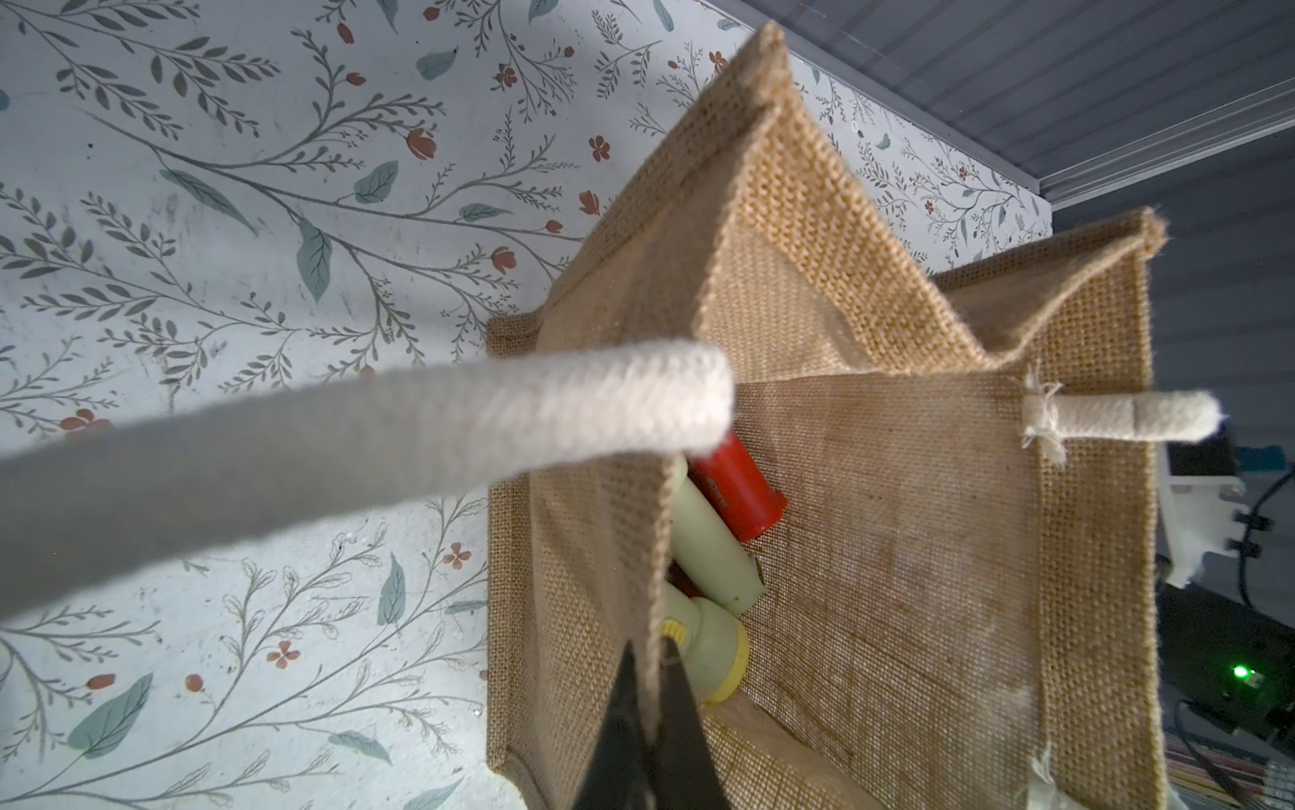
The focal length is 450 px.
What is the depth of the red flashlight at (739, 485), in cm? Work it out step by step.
Actual size ≈ 3.3 cm
Edge pixels: (713, 505), (759, 470)
Size in pixels = sqrt((759 - 713)^2 + (505 - 470)^2) = 58 px
Distance from the camera = focal length * actual size / size in pixels = 450 * 3.3 / 58 = 25.6 cm
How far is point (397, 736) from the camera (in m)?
0.249
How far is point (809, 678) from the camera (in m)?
0.254
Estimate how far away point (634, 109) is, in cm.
34.5
